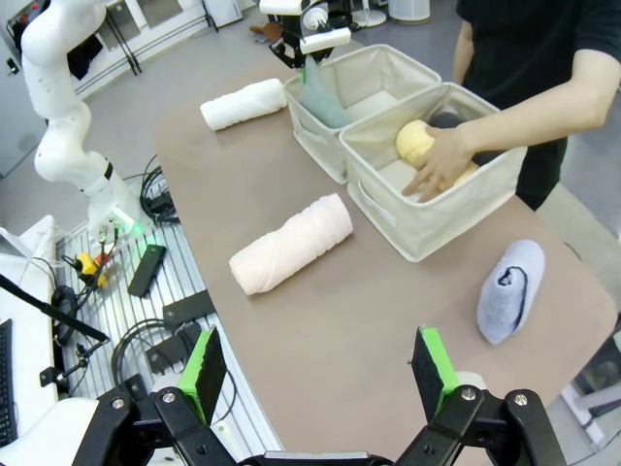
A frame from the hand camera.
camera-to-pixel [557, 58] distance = 0.49 meters
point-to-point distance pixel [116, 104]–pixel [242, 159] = 3.16 meters
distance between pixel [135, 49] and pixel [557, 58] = 4.35 meters
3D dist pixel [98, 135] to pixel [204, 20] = 2.00 meters
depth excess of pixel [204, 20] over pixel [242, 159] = 2.78 meters
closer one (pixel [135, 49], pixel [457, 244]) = pixel [457, 244]
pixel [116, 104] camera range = 3.06 meters
